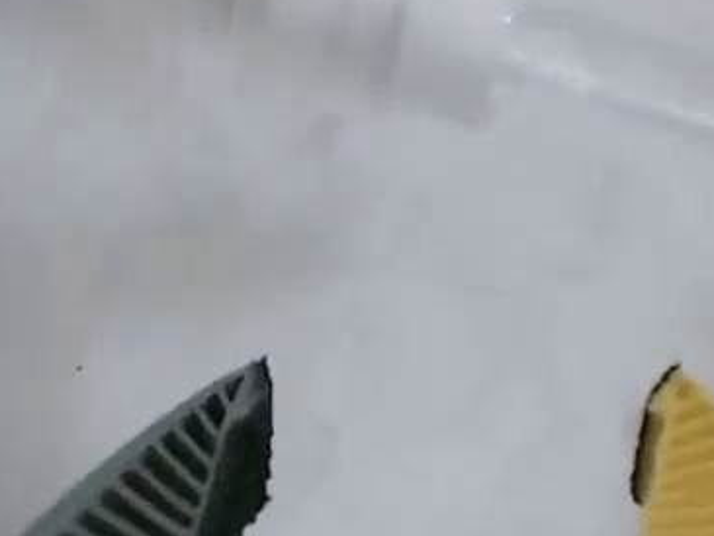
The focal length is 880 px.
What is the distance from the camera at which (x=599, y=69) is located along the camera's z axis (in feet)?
0.517

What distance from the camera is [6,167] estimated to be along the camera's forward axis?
15.9 cm

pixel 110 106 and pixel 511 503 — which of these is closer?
pixel 110 106

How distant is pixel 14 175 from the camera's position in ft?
0.523

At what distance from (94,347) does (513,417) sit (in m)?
0.087

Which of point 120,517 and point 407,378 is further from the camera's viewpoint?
point 407,378

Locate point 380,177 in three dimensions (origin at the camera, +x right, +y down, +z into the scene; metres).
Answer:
(0.004, -0.017, 0.164)

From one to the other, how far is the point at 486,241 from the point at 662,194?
0.034 meters

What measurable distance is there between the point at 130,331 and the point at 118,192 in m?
0.029

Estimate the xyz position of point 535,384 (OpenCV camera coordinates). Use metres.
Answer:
(0.037, 0.024, 0.184)

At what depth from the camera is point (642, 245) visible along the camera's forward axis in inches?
6.81

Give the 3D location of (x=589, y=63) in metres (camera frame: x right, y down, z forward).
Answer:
(0.041, -0.036, 0.157)

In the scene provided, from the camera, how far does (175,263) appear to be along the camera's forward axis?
16.9cm

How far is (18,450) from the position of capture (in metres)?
0.183

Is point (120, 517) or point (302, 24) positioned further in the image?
point (302, 24)

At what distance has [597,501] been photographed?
0.645 ft

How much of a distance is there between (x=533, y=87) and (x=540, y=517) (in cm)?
9.6

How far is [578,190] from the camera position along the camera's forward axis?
0.549ft

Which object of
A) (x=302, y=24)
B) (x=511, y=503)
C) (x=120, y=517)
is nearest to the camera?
(x=120, y=517)

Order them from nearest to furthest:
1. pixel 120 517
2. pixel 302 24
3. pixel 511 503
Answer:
1. pixel 120 517
2. pixel 302 24
3. pixel 511 503

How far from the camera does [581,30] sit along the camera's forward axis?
155mm

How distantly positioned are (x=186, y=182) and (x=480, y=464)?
0.087 metres

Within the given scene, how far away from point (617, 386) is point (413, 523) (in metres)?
0.053
